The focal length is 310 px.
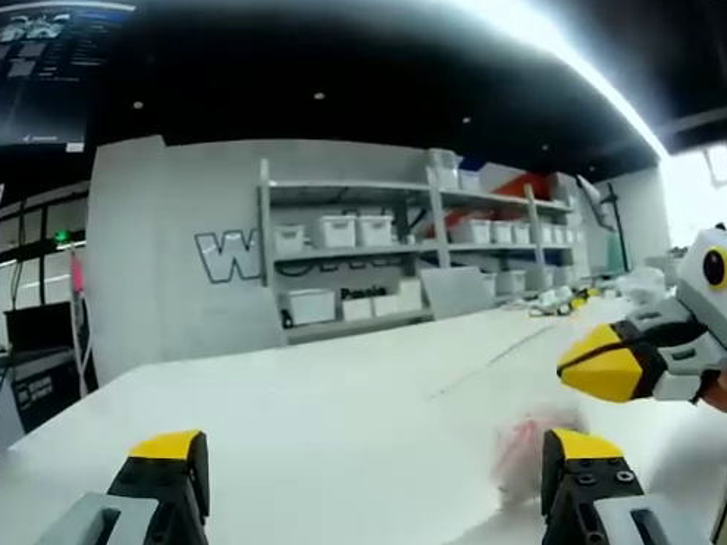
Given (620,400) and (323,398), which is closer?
(620,400)

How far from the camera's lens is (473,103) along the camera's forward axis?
106.16 inches

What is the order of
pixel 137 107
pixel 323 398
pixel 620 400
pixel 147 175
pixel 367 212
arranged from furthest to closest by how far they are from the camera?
pixel 367 212, pixel 147 175, pixel 137 107, pixel 323 398, pixel 620 400

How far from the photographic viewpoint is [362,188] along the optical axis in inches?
103.11

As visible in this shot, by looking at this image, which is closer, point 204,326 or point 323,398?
point 323,398

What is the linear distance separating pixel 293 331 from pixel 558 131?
3.82 meters

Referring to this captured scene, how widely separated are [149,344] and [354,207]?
90.12 inches

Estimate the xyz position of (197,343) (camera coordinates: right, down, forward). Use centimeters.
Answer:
(-73.7, 29.7, 121.6)

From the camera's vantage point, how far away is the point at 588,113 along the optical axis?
261.5 cm

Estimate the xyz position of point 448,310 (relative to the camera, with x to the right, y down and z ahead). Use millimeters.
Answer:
(409, 180, 1456)

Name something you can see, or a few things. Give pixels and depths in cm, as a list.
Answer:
- broad white tabletop (338, 432): 34.1 cm

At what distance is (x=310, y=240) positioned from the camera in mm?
2628

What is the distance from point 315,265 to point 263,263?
477 mm

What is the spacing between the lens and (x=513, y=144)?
3515 mm

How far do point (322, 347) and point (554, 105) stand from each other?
3428 millimetres

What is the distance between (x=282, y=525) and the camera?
167mm

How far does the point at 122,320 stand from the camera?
1981 mm

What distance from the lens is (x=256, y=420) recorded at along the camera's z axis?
0.39 meters
